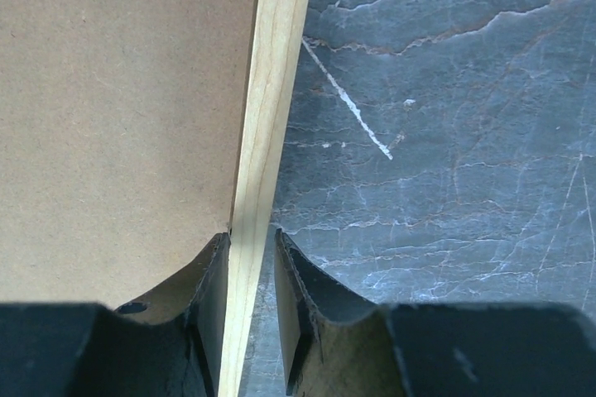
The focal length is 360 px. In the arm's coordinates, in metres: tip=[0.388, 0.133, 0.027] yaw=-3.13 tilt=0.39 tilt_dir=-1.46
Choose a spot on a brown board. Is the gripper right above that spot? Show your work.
Brown board: at (74, 97)
Spot straight below the gripper: (251, 229)
Offset right in the image ≈ -0.067 m
Offset up in the image ≈ 0.056 m
Image right, in the arm's axes = (cos(yaw), sin(yaw)) = (cos(-3.13), sin(-3.13)) = (-1.000, -0.012)
Image up, in the arm's axes = (-sin(yaw), cos(yaw)) = (0.012, -1.000)
Move = offset right × image right + offset up × image up = -0.067 × (-1.000, -0.012) + 0.056 × (0.012, -1.000) = (0.068, -0.055) m
Target = tip + move = (0.388, 0.133) + (0.068, -0.055) = (0.456, 0.078) m
Length of the move = √(0.068² + (-0.055)²) = 0.087 m
Lined up (within 0.02 m)? 0.087 ≥ 0.02, so no
